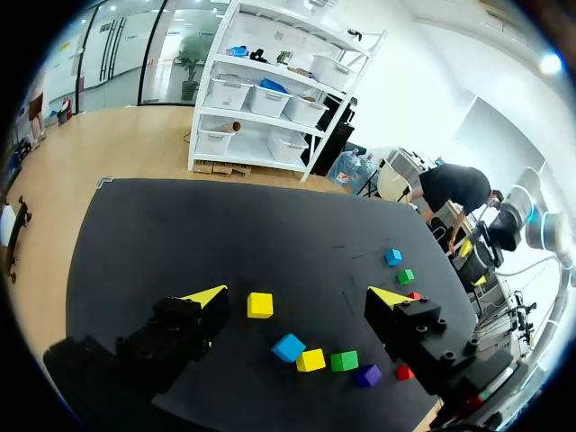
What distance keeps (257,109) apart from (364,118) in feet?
5.653

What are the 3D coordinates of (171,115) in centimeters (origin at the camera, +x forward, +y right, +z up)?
(190.4, -173.3, 144.5)

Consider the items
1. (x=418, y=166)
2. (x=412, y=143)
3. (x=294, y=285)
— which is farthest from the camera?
(x=412, y=143)

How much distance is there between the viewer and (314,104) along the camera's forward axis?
1.329m

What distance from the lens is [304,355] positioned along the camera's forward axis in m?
0.204

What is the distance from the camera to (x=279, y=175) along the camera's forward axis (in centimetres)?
186.2

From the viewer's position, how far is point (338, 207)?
0.521 metres

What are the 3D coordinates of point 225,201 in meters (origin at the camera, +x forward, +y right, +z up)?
(0.366, -0.145, 0.038)

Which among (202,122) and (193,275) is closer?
(193,275)

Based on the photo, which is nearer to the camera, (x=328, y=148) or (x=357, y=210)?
(x=357, y=210)

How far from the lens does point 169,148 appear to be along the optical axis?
1.480 meters

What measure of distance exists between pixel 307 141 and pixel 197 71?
2.176m

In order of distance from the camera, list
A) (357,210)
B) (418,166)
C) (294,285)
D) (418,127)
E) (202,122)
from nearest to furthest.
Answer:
(294,285) → (357,210) → (202,122) → (418,166) → (418,127)

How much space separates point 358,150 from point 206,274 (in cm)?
249.7

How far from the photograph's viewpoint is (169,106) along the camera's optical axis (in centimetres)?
206.6

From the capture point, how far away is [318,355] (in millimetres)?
210

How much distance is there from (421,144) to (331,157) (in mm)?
2121

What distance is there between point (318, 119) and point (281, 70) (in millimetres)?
547

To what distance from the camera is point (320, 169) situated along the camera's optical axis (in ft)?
6.984

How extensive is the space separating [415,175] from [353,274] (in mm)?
3447

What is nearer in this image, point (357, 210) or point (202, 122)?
point (357, 210)

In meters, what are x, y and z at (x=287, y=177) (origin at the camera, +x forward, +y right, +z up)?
(1.902, -0.093, 0.431)

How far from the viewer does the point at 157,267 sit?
0.222 meters
